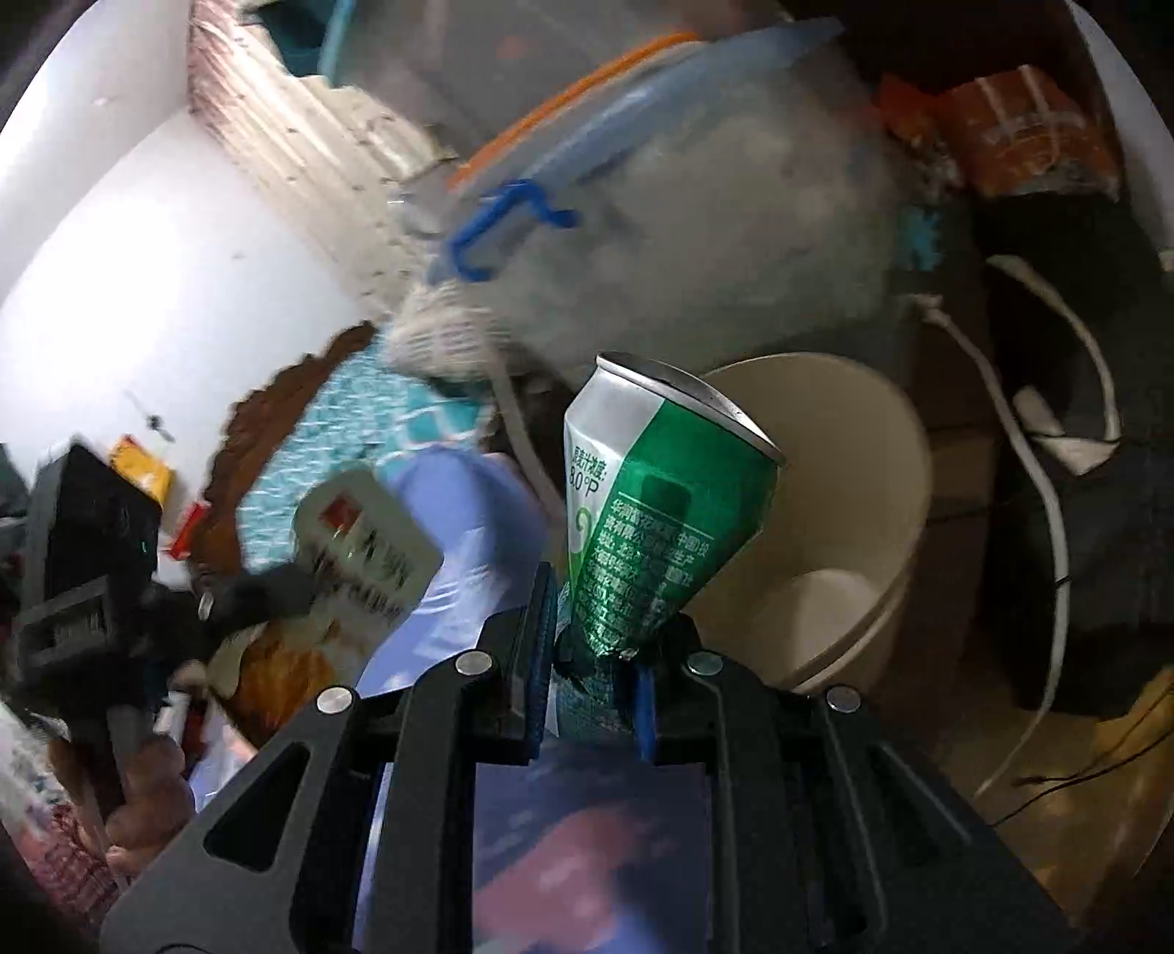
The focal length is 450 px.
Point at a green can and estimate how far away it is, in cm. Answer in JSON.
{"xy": [661, 514], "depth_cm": 7.6}
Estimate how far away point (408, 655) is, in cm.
29.2
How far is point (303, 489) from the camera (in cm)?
156.7
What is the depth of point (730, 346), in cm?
35.8
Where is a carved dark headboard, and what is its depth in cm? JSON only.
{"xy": [294, 382], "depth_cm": 200.8}
